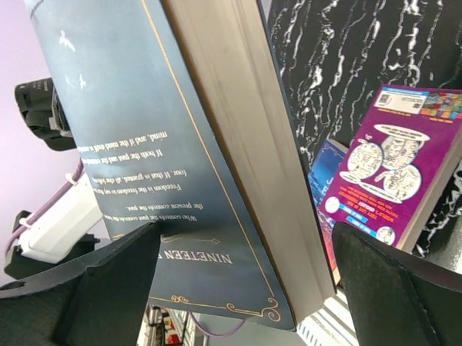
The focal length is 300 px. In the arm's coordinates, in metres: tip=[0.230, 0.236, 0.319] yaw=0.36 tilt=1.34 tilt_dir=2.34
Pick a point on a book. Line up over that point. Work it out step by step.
Book: pixel (413, 138)
Spot straight below the gripper: (245, 227)
Gap right in the picture ≈ -0.056 m, after correcting for the viewing angle (in raw pixels, the point is right of the landing spot)
Gap up in the picture ≈ 0.121 m
Picture right, in the arm's axes = (cos(yaw), sin(yaw)) = (cos(0.36), sin(0.36)) = (0.936, 0.352)
Picture up, in the arm's axes = (-sin(yaw), cos(yaw)) = (-0.352, 0.936)
Move = gap right * picture right + gap up * picture up = -0.056 * (0.936, 0.352) + 0.121 * (-0.352, 0.936) = (-0.095, 0.094) m
Goal = tip + move = (0.230, 0.236) + (-0.095, 0.094) = (0.135, 0.330) m
Distance to move = sqrt((-0.095)^2 + 0.094^2) = 0.134 m
Lined up already (within 0.02 m)? 0.134 >= 0.02, so no
